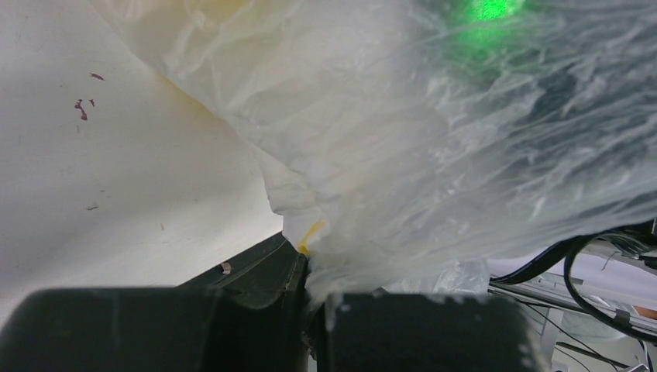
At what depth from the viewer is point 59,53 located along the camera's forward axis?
0.433 ft

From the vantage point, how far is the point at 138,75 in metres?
0.16

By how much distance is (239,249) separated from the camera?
247 millimetres

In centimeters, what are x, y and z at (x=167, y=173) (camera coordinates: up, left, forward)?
(0.9, 8.8, 18.5)

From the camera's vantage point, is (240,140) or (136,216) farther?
(240,140)

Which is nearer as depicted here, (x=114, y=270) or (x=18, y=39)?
(x=18, y=39)

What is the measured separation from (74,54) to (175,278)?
0.424 ft

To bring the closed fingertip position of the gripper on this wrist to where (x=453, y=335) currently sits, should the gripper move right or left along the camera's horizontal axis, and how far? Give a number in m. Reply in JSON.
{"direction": "right", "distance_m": 0.017}

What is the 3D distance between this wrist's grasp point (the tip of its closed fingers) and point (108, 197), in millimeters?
101

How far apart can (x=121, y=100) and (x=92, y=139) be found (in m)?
0.02

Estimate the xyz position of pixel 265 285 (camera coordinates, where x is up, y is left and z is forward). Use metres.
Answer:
(-0.022, 0.014, 0.079)

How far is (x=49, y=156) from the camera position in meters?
0.14

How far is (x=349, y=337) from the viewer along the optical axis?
30 mm

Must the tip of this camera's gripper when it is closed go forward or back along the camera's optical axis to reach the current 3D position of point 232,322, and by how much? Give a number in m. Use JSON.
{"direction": "back", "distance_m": 0.108}

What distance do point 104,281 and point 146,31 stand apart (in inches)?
4.82

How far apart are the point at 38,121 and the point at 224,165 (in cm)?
10.0

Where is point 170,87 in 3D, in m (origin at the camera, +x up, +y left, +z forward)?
(0.054, 0.082, 0.175)

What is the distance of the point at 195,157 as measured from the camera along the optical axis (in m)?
0.20

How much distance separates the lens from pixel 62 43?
132mm

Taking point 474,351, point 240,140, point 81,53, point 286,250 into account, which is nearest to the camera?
point 474,351

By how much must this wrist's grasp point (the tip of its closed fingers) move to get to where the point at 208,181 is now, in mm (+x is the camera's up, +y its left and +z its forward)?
(22, 69, 61)

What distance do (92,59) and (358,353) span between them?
0.17m

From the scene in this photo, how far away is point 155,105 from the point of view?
0.558ft

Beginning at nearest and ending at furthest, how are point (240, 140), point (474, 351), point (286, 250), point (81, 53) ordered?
point (474, 351) < point (286, 250) < point (81, 53) < point (240, 140)

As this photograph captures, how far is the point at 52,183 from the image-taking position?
0.456 ft

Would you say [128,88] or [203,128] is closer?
[128,88]

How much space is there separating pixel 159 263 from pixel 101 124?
0.273 feet
